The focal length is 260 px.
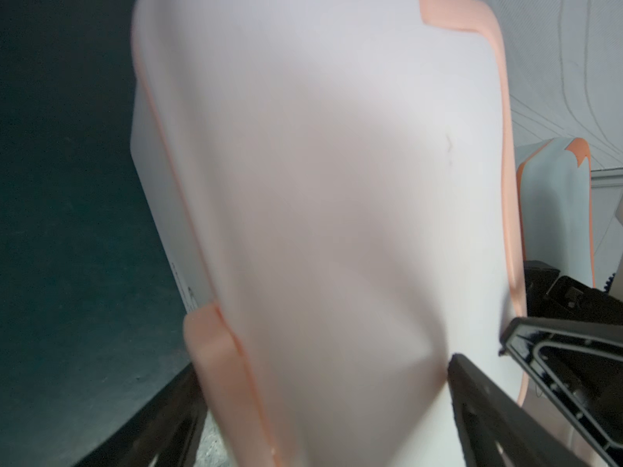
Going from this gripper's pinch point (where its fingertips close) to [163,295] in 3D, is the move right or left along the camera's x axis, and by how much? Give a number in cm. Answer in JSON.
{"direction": "left", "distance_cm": 10.2}

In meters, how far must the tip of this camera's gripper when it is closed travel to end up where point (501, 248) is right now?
0.092

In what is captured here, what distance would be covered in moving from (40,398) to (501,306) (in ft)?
0.780

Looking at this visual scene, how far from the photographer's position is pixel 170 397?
0.077 m

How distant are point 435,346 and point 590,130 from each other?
51.2cm

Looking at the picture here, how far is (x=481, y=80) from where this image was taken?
0.299 feet

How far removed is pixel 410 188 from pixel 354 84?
0.105ft

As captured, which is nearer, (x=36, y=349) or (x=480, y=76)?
(x=480, y=76)

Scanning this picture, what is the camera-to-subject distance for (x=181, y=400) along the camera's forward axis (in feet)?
0.262

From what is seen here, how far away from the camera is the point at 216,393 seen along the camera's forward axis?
2.62 inches

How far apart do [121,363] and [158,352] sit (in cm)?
1.9

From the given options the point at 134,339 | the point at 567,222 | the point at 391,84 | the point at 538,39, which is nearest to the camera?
the point at 391,84

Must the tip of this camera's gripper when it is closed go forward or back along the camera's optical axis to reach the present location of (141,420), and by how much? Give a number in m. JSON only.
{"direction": "back", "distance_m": 0.025}

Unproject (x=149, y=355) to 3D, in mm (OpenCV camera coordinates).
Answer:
(-102, 73, 176)

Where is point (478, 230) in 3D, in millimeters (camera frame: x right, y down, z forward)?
(68, -1, 102)

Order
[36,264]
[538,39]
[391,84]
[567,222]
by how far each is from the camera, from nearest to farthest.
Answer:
[391,84] < [36,264] < [567,222] < [538,39]

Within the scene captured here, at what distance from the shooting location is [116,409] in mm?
168

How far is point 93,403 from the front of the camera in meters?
0.161

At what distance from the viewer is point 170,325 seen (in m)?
0.182

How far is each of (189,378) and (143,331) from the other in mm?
113

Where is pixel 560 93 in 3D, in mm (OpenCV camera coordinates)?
(320, -168, 310)

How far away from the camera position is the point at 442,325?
9.1cm

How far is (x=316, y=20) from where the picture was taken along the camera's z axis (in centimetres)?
6.0

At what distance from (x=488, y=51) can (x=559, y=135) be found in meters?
0.460

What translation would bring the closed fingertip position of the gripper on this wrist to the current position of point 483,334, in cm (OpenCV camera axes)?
(6.7, -0.8, 1.2)

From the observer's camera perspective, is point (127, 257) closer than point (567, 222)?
Yes

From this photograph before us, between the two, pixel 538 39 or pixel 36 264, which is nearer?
pixel 36 264
